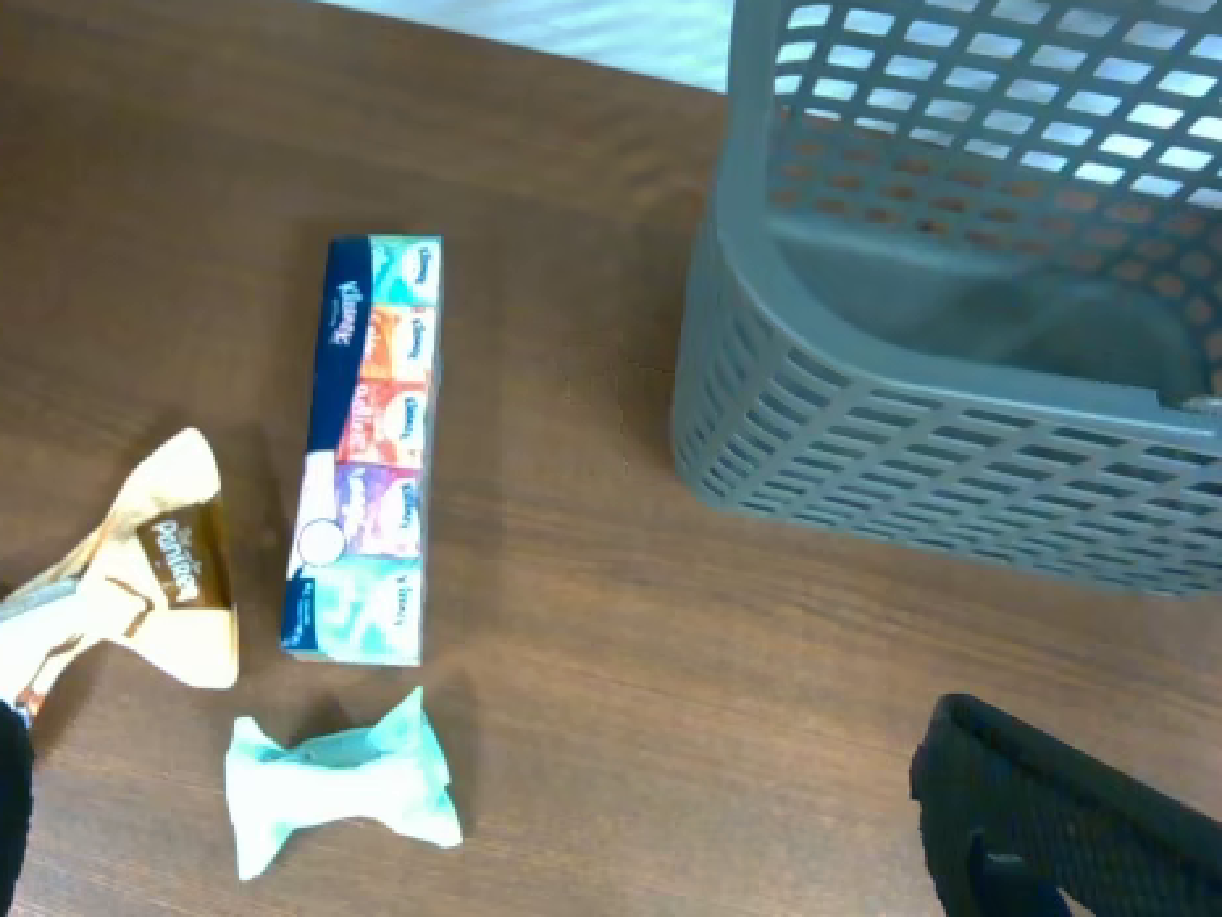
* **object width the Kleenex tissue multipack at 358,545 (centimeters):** 7.0
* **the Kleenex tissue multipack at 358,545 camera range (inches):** 18.5
